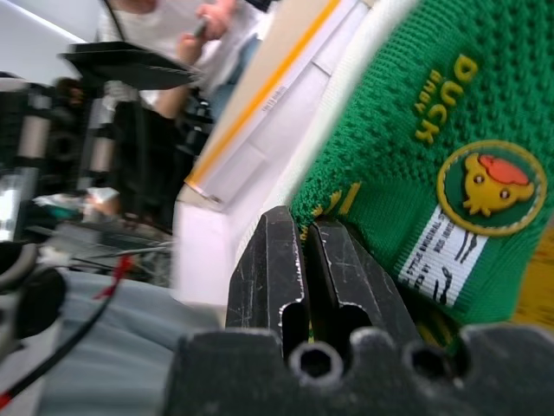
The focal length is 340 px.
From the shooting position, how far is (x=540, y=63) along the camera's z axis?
7.8cm

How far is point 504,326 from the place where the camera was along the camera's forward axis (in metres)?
0.060

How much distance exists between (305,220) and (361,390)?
4.7 centimetres

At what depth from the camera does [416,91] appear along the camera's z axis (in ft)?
0.281

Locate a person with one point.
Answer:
[173, 35]

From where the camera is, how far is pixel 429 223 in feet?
0.298

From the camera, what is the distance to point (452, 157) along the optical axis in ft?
0.290

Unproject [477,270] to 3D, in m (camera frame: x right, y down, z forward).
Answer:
(0.052, 0.016, 0.086)

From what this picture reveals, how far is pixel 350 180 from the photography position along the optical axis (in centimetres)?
9.2

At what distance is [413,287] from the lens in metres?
0.089

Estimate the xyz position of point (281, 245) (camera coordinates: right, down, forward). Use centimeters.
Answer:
(0.2, 0.8, 7.3)

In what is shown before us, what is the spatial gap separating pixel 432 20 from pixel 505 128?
33mm

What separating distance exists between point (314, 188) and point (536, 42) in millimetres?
61

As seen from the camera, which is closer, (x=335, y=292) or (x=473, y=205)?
(x=335, y=292)

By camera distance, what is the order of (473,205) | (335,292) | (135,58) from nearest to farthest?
(335,292), (473,205), (135,58)

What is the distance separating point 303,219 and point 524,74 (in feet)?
0.205

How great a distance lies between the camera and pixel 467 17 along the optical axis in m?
0.082

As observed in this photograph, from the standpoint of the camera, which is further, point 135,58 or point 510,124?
point 135,58
